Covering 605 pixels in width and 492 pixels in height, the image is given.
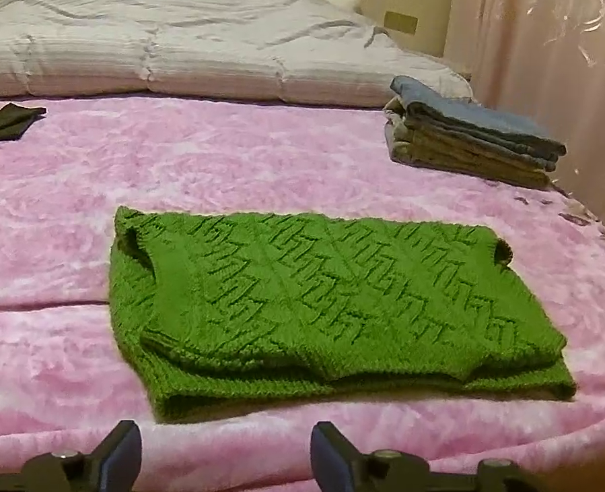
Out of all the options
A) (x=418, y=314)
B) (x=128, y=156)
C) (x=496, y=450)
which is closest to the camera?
(x=496, y=450)

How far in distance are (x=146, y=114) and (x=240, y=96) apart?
249mm

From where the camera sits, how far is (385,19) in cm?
228.5

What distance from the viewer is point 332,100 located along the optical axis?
113.8 cm

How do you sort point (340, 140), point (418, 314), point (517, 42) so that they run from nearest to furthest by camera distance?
point (418, 314) < point (340, 140) < point (517, 42)

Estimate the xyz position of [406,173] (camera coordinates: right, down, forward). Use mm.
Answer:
(174, -121, 818)

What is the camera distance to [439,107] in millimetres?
856

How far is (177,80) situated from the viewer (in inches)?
40.88

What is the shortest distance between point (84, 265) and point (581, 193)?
1539 mm

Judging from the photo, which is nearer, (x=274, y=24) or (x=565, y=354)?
(x=565, y=354)

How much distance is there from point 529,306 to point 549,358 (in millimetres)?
74

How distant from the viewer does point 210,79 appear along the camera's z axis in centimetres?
105.3

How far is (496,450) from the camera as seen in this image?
30.9cm

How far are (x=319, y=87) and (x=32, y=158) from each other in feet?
2.173

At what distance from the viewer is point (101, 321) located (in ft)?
1.203

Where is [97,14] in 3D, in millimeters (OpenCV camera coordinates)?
(-616, -759, 1387)

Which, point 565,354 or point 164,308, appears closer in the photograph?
point 164,308

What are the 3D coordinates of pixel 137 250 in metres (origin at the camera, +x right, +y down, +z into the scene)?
(-0.148, 0.002, 0.438)

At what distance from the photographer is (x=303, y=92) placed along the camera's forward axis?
3.653 ft

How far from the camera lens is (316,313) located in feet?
1.231

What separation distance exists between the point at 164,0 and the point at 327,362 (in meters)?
1.579

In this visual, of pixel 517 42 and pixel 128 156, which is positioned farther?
pixel 517 42

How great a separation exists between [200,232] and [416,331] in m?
0.244
